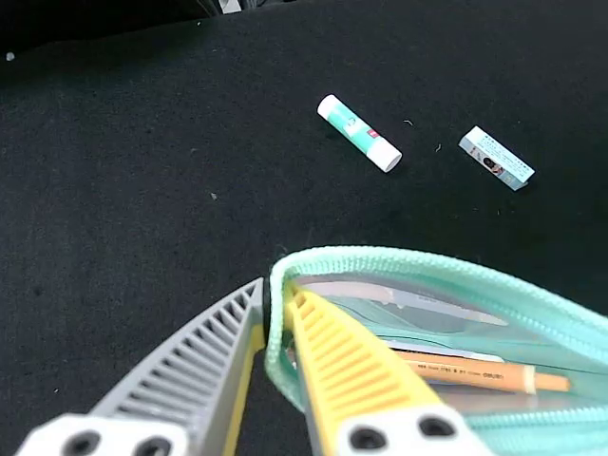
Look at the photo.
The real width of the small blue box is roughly 2 cm.
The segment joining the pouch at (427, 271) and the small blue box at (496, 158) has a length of 19 cm.
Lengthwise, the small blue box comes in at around 5 cm.
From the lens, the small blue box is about 29 cm away.
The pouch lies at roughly 14 cm from the camera.
